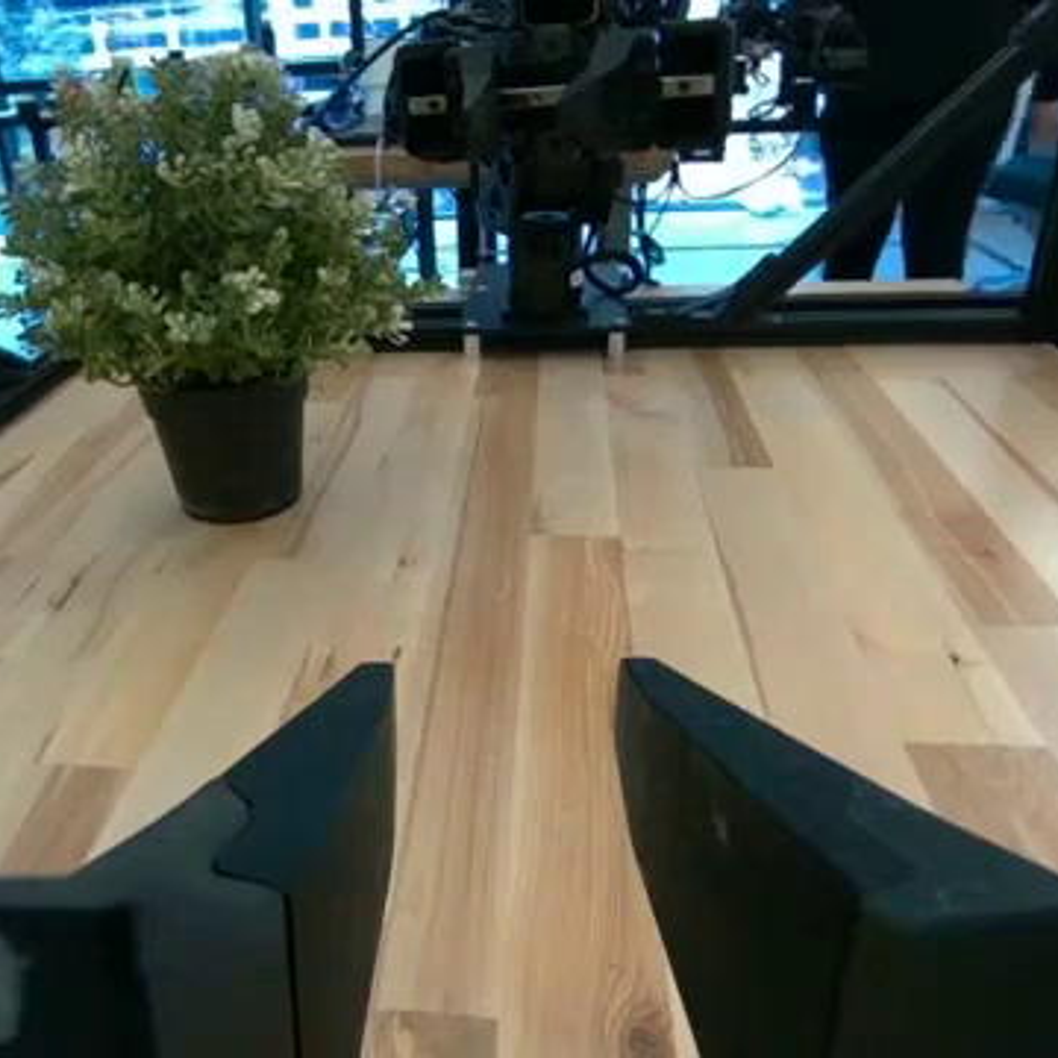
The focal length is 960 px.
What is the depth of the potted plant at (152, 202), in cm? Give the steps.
Actual span ≈ 15.4 cm
Endpoints: (56, 99), (311, 372)
Span in pixels = √((311 - 56)² + (372 - 99)²) = 374 px
Depth = focal length · actual span / span in pixels = 960 · 15.4 / 374 = 39.5 cm
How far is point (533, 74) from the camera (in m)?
0.530
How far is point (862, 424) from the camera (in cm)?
56.7
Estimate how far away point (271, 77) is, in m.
0.409
